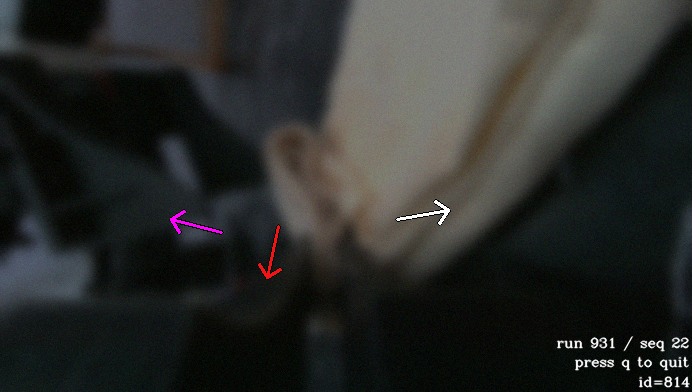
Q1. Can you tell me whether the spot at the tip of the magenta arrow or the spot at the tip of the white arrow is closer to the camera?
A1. The closer one is the spot at the tip of the white arrow.

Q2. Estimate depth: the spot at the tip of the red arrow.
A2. Somewhere near 9.5 cm.

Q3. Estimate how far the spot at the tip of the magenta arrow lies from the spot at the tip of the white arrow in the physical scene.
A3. 14.0 cm or so.

